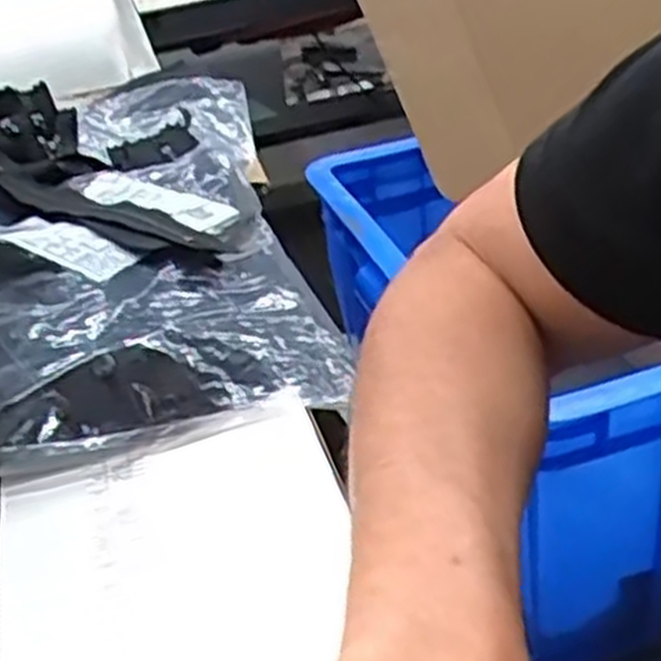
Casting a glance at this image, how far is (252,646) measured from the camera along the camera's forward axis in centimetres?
40.8

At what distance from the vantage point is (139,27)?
0.946m

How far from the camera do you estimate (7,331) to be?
0.394m

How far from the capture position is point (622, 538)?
0.530 m

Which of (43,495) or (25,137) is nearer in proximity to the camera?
(43,495)

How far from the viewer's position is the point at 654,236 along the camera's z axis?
0.292m

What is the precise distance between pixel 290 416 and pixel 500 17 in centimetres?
54.0

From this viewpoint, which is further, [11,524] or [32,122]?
[32,122]

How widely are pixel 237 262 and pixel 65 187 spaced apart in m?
0.121

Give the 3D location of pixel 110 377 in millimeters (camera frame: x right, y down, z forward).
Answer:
(-84, 18, 377)

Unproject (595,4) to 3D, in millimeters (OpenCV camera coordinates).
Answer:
(226, -278, 858)

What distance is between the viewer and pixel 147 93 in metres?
0.618

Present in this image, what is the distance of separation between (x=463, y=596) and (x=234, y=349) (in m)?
0.177

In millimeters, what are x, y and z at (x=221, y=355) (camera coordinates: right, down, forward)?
(-43, 10, 391)

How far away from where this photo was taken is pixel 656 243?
29.1cm

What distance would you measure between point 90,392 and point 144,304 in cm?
4.5

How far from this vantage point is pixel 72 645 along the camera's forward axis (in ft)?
1.258

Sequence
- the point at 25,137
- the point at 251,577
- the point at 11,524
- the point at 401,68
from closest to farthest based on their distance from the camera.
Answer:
the point at 11,524 < the point at 251,577 < the point at 25,137 < the point at 401,68

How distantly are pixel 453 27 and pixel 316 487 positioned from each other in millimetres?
505

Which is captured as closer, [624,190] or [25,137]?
[624,190]

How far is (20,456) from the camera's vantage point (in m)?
0.363

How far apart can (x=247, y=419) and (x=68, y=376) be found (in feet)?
0.229

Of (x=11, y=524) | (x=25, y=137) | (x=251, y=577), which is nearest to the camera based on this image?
(x=11, y=524)
